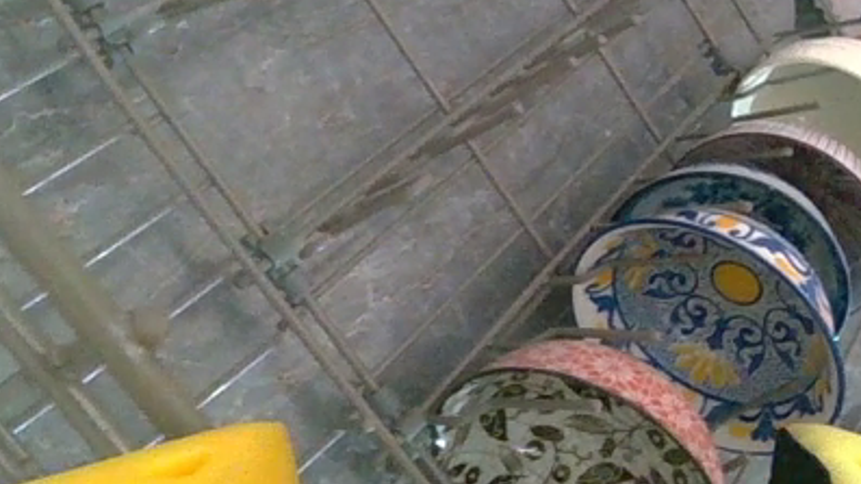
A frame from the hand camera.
> If the camera pans right, does the rack near x=267, y=109 leave the frame later or earlier than whatever is at the centre right now?
earlier
> If this photo were printed on thin paper, held up to a light and viewed from the back, on which side would the rack near x=267, y=109 be: left or right?
right
